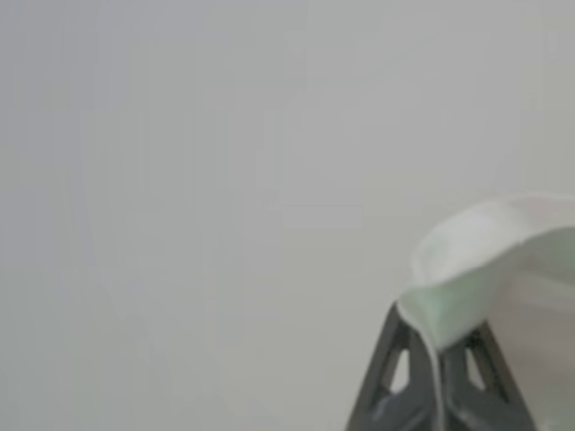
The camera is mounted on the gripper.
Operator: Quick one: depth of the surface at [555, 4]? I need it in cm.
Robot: The depth is 37.9cm.
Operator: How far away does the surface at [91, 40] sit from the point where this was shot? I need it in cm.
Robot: The camera is 43.2cm from the surface at [91, 40].
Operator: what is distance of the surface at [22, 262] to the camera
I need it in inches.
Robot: Maybe 17.6in.
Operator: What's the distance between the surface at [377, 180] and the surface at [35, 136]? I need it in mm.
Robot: Somewhere around 224mm.
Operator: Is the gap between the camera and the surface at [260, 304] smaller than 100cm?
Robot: yes
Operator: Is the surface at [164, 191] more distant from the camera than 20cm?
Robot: yes
